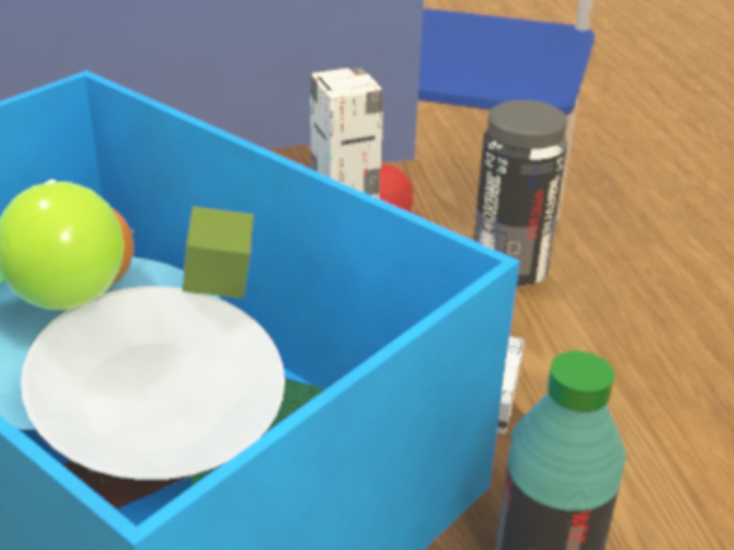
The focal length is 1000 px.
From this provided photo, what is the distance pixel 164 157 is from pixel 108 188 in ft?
0.302

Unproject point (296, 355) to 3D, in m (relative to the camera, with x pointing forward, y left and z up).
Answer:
(0.703, 0.050, -0.057)

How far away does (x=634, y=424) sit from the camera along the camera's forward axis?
27.01 inches

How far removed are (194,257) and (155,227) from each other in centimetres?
16.9

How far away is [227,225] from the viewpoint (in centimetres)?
61.2

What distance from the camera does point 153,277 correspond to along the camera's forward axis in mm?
712

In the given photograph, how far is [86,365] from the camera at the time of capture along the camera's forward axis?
58.1 centimetres

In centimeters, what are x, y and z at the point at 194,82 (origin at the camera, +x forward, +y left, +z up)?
(114.1, 19.8, 22.0)

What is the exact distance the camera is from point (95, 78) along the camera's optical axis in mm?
725

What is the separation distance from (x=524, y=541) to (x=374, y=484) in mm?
83

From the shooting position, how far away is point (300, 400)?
645mm

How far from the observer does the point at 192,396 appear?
57.8 cm

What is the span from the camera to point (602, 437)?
1.589ft
